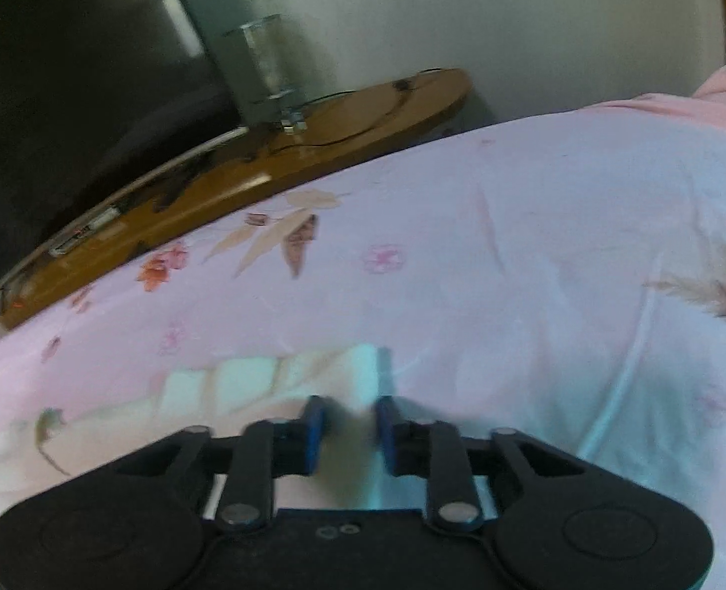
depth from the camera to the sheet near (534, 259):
7.7 inches.
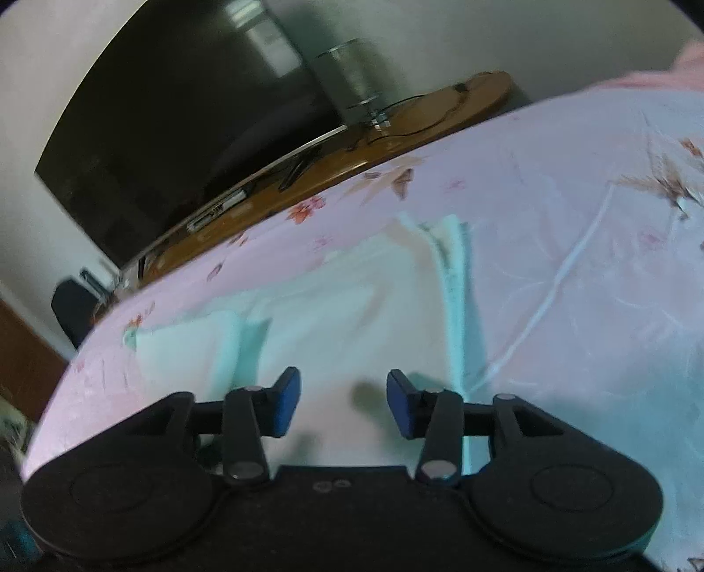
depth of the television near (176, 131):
32.4 inches.
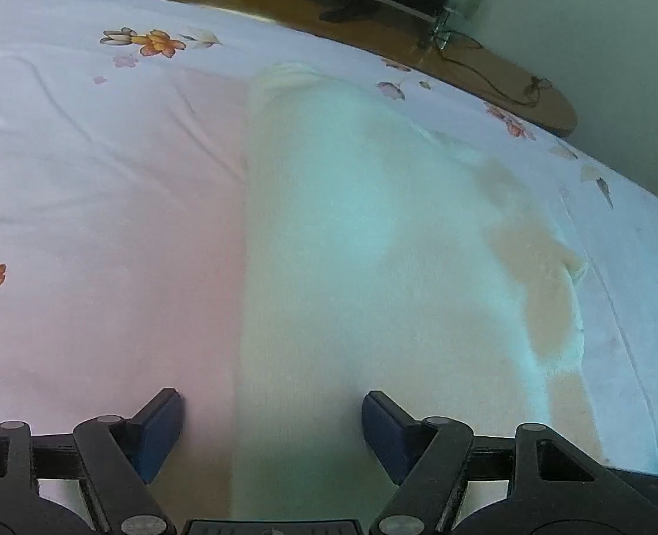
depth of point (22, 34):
10.7 inches.
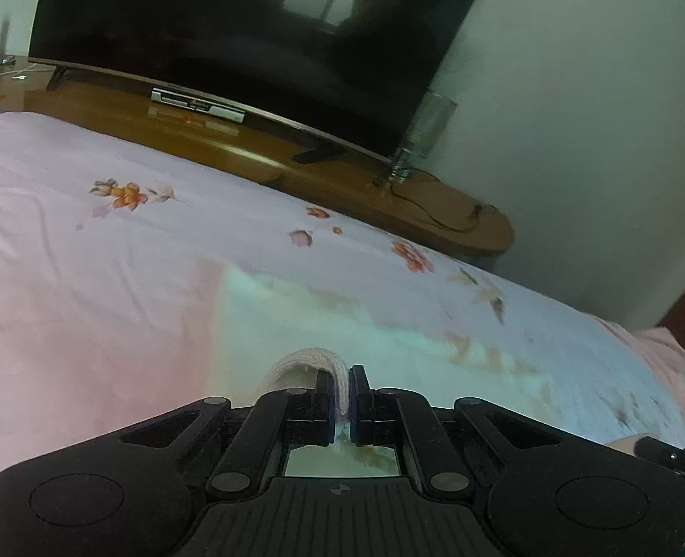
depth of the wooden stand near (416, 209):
36.5 inches.
